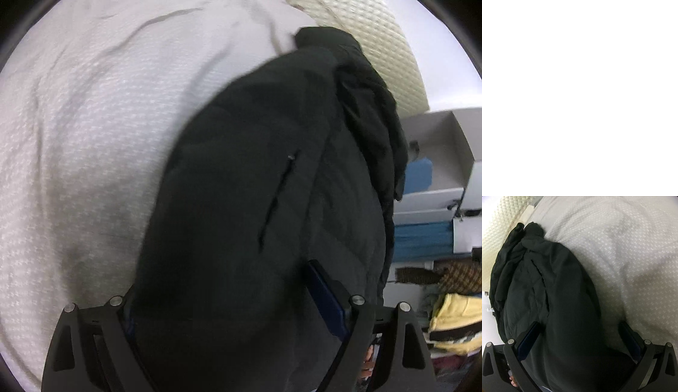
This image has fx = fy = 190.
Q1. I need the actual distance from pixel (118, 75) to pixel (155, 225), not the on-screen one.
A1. 122 mm.

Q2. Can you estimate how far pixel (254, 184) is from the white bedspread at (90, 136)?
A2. 112 mm.

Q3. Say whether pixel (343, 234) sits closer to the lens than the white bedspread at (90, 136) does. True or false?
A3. False.

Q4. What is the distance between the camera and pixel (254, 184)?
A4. 102 mm.

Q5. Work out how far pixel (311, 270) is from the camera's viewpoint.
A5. 103 mm.

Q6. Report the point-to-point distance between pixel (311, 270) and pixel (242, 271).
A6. 46 mm.

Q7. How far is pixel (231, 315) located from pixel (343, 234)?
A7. 132 mm.

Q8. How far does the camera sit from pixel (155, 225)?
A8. 86 mm.

